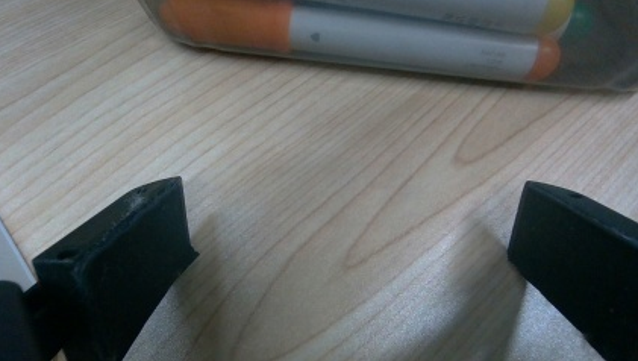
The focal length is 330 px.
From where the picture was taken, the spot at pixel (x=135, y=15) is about 5.4 in away.
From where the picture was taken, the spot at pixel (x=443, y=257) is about 3.8 in away.
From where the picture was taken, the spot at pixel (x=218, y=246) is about 3.8 in away.
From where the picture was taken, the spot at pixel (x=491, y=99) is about 4.8 in away.
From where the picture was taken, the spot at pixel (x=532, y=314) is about 3.6 in away.
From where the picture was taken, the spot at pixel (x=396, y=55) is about 4.5 in away.
